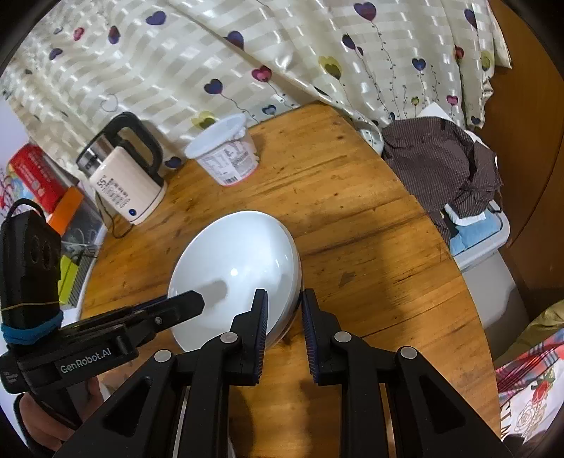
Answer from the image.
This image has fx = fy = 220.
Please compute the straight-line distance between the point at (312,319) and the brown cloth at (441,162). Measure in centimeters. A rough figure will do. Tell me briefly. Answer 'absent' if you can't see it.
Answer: Looks like 54 cm.
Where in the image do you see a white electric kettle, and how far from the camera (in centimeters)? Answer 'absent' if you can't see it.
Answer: (123,183), 38 cm
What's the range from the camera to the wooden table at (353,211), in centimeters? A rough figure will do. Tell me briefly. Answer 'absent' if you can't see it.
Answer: Somewhere near 23 cm.
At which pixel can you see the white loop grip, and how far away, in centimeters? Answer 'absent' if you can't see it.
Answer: absent
